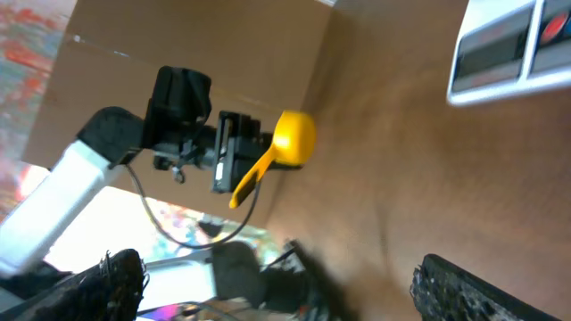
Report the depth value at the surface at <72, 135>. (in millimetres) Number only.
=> 878
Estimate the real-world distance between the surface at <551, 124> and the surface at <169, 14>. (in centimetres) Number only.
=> 100.0
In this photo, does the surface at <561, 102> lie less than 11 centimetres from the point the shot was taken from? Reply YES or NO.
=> NO
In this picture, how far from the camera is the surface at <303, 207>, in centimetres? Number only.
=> 65.6
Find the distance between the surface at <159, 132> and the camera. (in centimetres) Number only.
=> 39.0
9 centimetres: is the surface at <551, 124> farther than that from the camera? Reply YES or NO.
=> YES
